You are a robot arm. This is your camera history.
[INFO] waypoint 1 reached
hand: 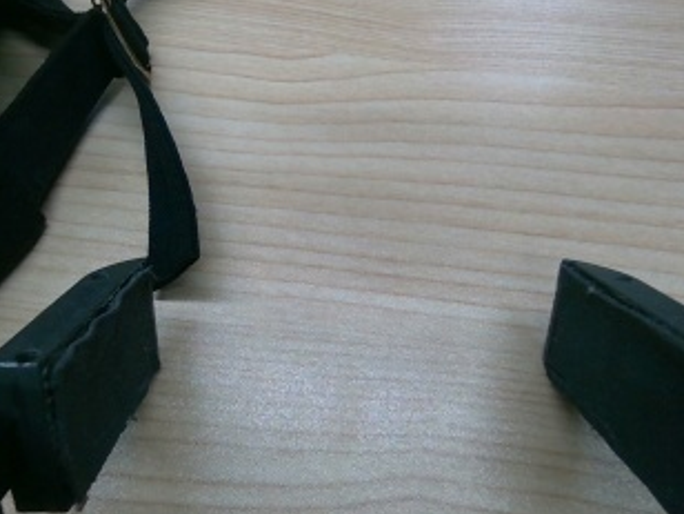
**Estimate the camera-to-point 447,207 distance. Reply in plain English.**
Relative to the camera, point 447,207 sits at a depth of 127 millimetres.

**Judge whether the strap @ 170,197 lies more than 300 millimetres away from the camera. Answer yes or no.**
no

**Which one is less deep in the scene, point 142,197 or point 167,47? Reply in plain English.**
Point 142,197 and point 167,47 differ in depth, and the closer of them is point 142,197.

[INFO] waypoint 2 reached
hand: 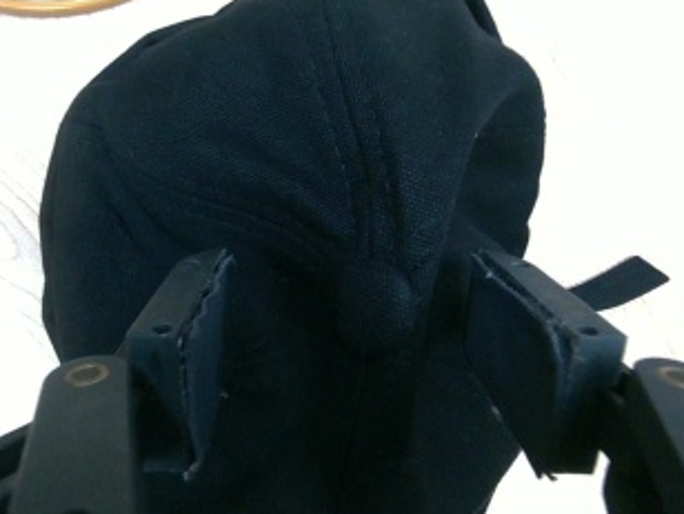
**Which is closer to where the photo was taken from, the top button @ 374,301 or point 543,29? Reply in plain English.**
Between the top button @ 374,301 and point 543,29, the lens is nearest to the top button @ 374,301.

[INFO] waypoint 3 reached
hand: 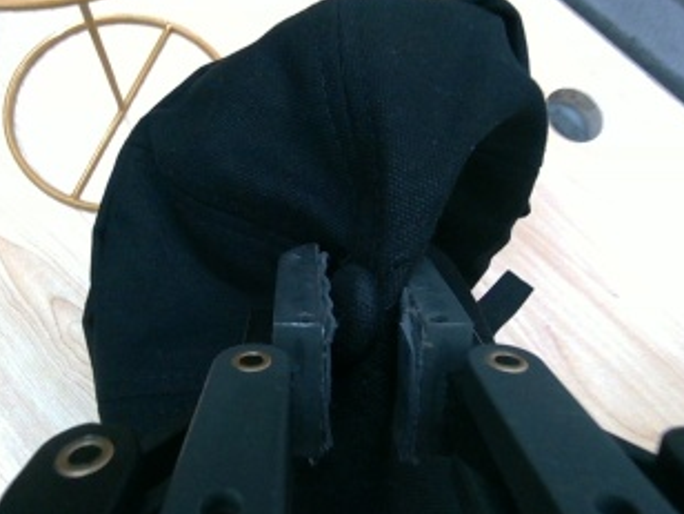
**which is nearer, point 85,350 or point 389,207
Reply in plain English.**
The nearer to the camera, of point 85,350 and point 389,207, is point 389,207.

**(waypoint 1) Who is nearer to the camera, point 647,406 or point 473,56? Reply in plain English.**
For point 647,406 versus point 473,56, closer to the camera is point 647,406.

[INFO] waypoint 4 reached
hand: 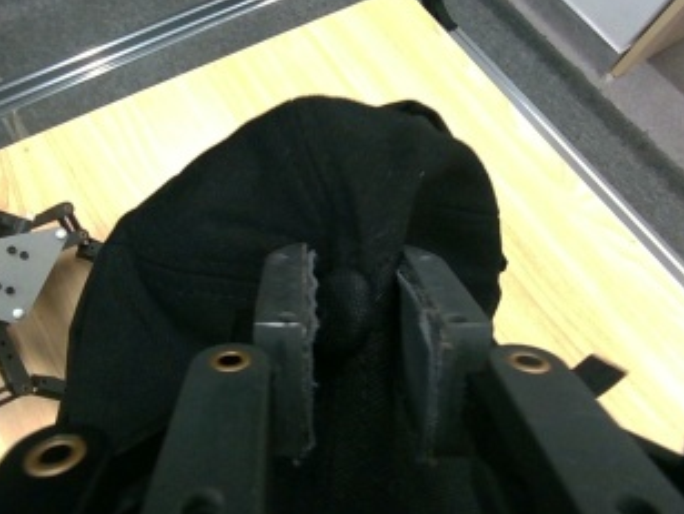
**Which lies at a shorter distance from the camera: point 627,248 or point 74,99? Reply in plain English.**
Looking at point 627,248 and point 74,99, the camera sits closer to point 627,248.

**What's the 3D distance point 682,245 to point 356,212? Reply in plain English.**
Point 682,245 and point 356,212 sit about 1376 millimetres from each other.

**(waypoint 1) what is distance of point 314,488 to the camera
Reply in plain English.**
The estimated depth of point 314,488 from the camera is 95 millimetres.

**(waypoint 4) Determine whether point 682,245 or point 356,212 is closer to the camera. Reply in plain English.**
Out of point 682,245 and point 356,212, closest to the camera is point 356,212.

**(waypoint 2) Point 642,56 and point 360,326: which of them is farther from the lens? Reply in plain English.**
Measured from the camera, the farther of point 642,56 and point 360,326 is point 642,56.

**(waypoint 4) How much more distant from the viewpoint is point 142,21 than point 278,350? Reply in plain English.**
Measured from the camera, point 142,21 sits behind point 278,350 by 1186 millimetres.

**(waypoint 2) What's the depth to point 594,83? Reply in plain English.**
Point 594,83 appears at a camera distance of 220 millimetres.

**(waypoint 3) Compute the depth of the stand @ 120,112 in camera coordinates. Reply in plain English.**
In camera coordinates, the stand @ 120,112 has a depth of 326 millimetres.

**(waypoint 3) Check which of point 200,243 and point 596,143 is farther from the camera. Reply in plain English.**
Between point 596,143 and point 200,243, the one that lies farther from the camera is point 596,143.

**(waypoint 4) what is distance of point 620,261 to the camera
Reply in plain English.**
From where the picture was taken, point 620,261 is about 457 millimetres away.

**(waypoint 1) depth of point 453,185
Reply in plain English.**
Point 453,185 has a depth from the camera of 130 millimetres.

